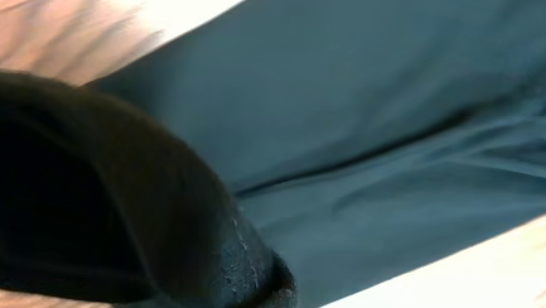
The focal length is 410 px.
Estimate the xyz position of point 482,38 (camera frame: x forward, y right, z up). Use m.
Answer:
(0.243, 0.119, 0.065)

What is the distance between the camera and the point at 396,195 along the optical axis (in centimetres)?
24.7

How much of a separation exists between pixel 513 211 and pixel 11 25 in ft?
1.006

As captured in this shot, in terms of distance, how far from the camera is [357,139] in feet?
0.772

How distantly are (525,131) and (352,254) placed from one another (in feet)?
0.413

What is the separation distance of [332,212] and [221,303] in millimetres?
165

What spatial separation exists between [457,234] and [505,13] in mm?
135

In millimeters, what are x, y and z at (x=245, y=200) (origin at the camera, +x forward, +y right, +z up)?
(224, -15, -26)

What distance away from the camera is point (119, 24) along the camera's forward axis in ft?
0.642

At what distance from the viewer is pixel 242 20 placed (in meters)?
0.209

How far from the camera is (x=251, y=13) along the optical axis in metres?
0.210

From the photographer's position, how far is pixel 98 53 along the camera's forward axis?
19.6cm

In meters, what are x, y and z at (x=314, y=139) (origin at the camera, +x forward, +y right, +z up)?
(0.228, 0.023, 0.008)

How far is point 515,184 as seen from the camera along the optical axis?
0.263m

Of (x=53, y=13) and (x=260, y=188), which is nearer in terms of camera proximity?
(x=53, y=13)

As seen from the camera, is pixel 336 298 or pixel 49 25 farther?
pixel 336 298

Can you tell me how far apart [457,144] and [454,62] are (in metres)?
0.047

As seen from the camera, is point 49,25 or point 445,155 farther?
point 445,155

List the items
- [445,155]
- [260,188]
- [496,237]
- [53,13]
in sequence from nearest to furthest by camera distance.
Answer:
[53,13], [260,188], [445,155], [496,237]

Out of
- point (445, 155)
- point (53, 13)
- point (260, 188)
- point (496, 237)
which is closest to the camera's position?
point (53, 13)

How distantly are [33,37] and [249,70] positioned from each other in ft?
0.336

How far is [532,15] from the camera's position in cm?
24.6

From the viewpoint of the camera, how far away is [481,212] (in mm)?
266
